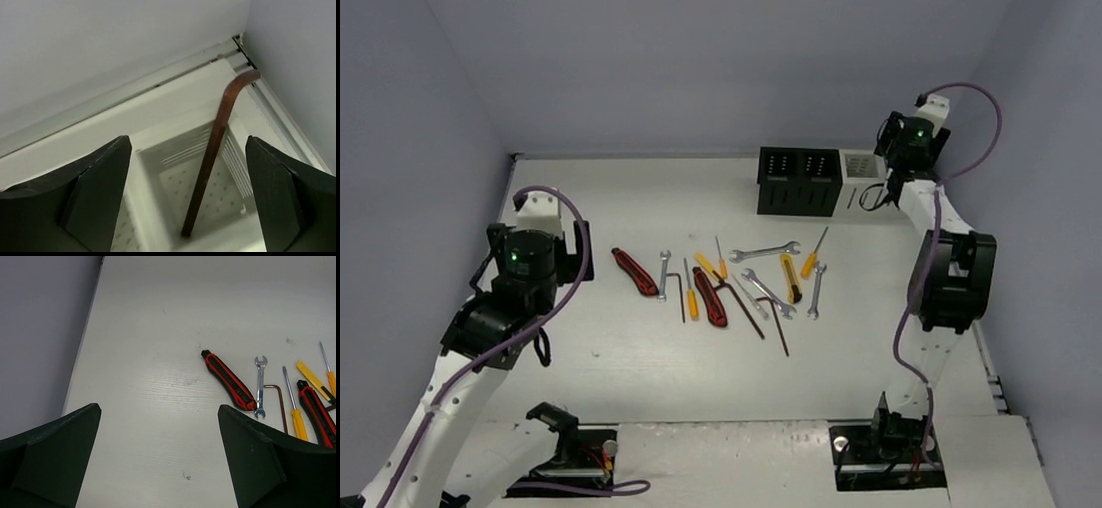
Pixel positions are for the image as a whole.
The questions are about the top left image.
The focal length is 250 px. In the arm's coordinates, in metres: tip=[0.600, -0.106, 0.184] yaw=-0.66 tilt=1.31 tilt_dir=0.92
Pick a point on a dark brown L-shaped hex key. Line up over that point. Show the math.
Dark brown L-shaped hex key: at (208, 152)
Going straight down, the gripper lands at: (195, 185)
Offset right in the image ≈ 0.015 m
Offset up in the image ≈ 0.010 m
Image right, in the arm's axes = (cos(yaw), sin(yaw)) = (cos(-0.66), sin(-0.66)) = (0.790, -0.613)
Image up, in the arm's axes = (-sin(yaw), cos(yaw)) = (0.613, 0.790)
Move = offset right · image right + offset up · image up = 0.015 · (0.790, -0.613) + 0.010 · (0.613, 0.790) = (0.018, -0.001) m
Goal = tip + move = (0.600, -0.106) + (0.018, -0.001) = (0.618, -0.107) m
Length of the move = √(0.018² + (-0.001)²) = 0.018 m
Lined up before the move (within 0.02 m)? 0.018 < 0.02, so yes
